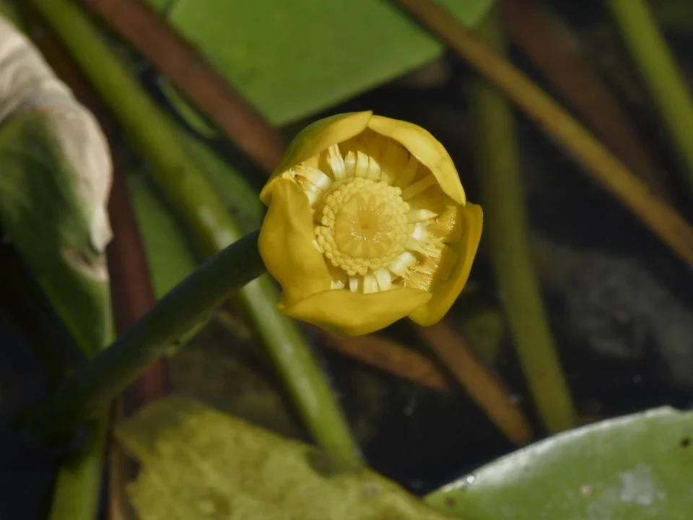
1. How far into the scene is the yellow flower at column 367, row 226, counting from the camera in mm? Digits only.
120
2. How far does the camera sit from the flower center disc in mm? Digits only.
119
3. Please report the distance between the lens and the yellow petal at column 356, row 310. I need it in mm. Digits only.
115
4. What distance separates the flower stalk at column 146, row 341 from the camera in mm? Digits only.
142
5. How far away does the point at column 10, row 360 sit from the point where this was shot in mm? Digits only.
192
